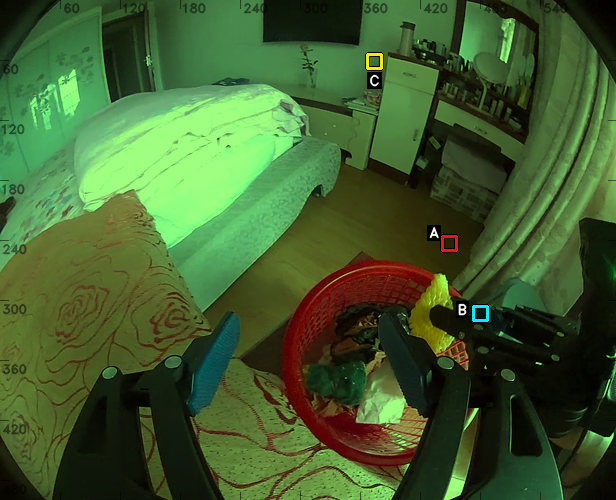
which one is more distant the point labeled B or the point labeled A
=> point labeled A
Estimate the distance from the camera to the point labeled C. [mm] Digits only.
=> 1162
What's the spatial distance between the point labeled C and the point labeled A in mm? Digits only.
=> 1289
